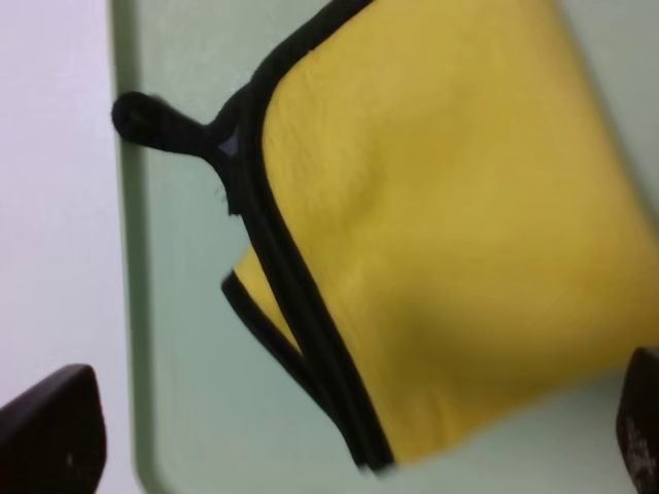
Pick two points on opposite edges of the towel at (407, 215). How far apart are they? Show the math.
Physical size: about 16.6 cm
Endpoints: (227, 297), (608, 126)
Apparent size = sqrt((608 - 227)^2 + (297 - 126)^2) = 418 px
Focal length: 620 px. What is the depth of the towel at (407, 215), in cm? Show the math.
Distance from the camera = focal length * physical size / apparent size = 620 * 16.6 / 418 = 24.6 cm
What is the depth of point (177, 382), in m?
0.295
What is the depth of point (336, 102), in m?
0.241
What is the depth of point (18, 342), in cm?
31.0
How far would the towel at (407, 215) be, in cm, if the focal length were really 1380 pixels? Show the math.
Distance from the camera = focal length * physical size / apparent size = 1380 * 16.6 / 418 = 54.8 cm
